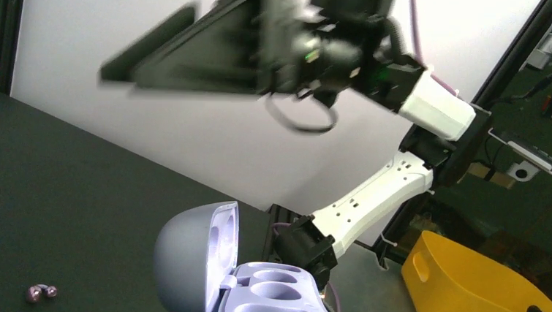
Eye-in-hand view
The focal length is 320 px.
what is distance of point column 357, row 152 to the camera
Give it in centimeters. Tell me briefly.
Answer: Measured from the camera, point column 357, row 152 is 72.8 cm away.
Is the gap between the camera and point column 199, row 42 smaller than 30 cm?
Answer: yes
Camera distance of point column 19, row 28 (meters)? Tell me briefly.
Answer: Measured from the camera, point column 19, row 28 is 0.678 m away.
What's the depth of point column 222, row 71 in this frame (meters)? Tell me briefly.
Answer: Measured from the camera, point column 222, row 71 is 0.191 m away.
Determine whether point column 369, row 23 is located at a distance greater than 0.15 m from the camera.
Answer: yes
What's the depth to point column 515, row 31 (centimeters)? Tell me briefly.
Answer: Point column 515, row 31 appears at a camera distance of 62.4 cm.
